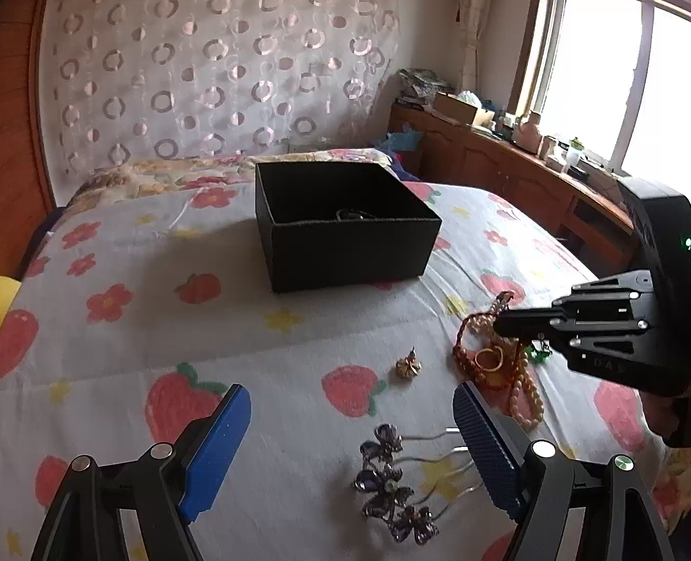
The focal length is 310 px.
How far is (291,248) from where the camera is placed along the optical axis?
19.8cm

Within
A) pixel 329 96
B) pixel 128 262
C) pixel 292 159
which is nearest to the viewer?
pixel 128 262

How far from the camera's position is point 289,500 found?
0.371 ft

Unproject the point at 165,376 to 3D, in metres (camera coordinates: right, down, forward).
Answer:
(-0.105, 0.054, 0.152)

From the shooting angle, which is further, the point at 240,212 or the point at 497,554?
the point at 240,212

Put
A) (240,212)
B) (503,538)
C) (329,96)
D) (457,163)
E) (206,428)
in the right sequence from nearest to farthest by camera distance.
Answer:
(206,428) → (503,538) → (240,212) → (457,163) → (329,96)

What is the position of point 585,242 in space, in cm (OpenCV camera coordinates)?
(101.2, -18.5, 102.6)

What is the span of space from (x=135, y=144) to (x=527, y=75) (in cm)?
249.6

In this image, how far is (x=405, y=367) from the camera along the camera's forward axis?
17.8 centimetres

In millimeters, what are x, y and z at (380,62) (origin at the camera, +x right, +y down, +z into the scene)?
(232, -1527, 1767)

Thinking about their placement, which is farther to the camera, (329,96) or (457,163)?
(329,96)

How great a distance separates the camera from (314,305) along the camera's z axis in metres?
0.216

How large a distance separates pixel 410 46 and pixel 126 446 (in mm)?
2509

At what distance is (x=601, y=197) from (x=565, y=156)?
338 mm

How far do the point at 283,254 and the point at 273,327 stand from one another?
48 millimetres

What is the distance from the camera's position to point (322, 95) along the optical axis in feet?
5.946

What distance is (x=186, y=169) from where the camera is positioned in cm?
110.4

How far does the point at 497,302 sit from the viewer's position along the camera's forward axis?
247 mm

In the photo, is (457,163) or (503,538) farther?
(457,163)

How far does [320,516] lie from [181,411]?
8.9 cm

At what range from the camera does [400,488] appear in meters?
0.116

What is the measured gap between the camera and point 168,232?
0.269m

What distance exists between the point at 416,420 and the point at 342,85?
2.165 meters
